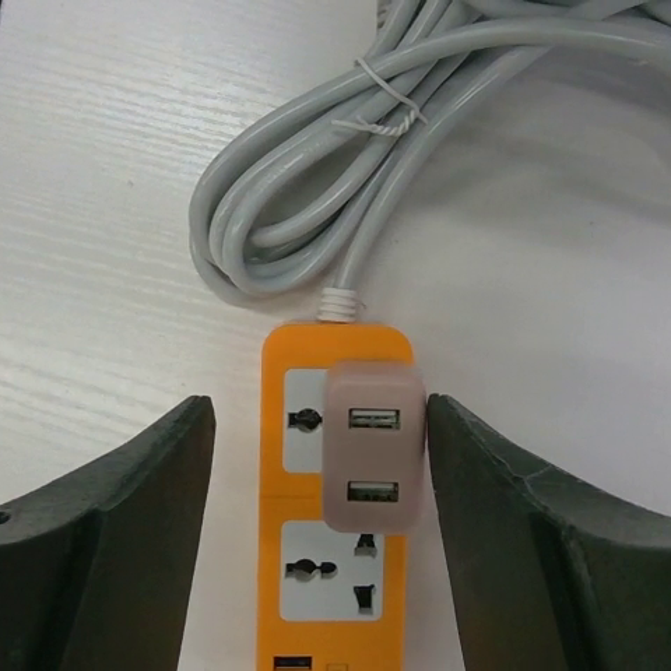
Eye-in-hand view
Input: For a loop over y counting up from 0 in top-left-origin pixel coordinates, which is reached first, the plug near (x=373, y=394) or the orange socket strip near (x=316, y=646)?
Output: The plug
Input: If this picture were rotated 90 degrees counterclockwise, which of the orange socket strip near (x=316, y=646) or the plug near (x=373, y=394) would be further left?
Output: The plug
